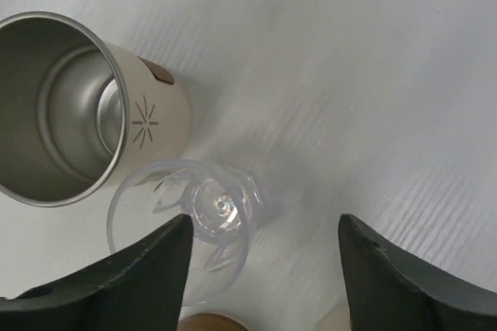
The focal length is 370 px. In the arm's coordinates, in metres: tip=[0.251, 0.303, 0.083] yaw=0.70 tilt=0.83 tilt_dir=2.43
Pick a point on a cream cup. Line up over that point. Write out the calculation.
Cream cup: pixel (55, 105)
Spot straight below the gripper: (286, 198)
Gap right in the picture ≈ -0.121 m
Gap up in the picture ≈ 0.051 m
Picture right, in the arm's axes = (cos(yaw), sin(yaw)) = (cos(0.70), sin(0.70)) = (0.765, 0.644)
Picture up, in the arm's axes = (-sin(yaw), cos(yaw)) = (-0.644, 0.765)
Move = gap right · picture right + gap up · picture up = -0.121 · (0.765, 0.644) + 0.051 · (-0.644, 0.765) = (-0.125, -0.039) m
New position = tip + move = (0.251, 0.303) + (-0.125, -0.039) = (0.126, 0.264) m
Distance to move = √((-0.125)² + (-0.039)²) = 0.131 m
Already lined up (within 0.02 m)? 0.131 ≥ 0.02, so no
